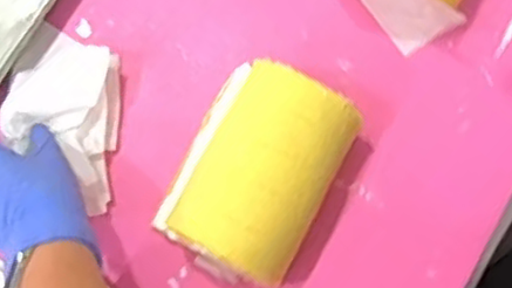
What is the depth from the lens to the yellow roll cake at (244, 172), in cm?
60.3
